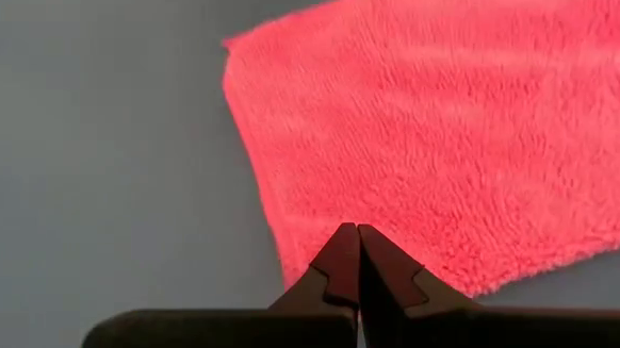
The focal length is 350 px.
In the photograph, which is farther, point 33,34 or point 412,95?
point 33,34

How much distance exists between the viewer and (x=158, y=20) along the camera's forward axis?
238mm

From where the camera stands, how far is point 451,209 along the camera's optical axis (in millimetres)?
144

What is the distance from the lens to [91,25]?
0.249 metres

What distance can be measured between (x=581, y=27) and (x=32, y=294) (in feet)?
0.975

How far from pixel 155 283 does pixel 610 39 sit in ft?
0.791

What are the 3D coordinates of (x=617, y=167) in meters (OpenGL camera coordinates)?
(0.126, 0.003, -0.137)

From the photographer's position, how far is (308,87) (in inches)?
7.13

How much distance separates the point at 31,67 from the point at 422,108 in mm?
262

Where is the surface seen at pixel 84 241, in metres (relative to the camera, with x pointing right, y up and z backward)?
(-0.115, -0.034, -0.177)

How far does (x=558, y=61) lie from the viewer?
0.160m

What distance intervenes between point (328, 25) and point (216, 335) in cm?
18.8

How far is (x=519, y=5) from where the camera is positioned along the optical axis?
174mm

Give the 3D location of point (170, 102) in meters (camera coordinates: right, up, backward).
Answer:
(-0.082, 0.042, -0.208)

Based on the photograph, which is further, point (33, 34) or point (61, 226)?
point (33, 34)

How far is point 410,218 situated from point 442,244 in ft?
0.053

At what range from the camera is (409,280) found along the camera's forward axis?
0.220 feet

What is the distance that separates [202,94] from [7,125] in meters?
0.132

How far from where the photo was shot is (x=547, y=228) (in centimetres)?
13.4

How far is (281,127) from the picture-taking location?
0.175 meters

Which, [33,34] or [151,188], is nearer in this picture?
[151,188]
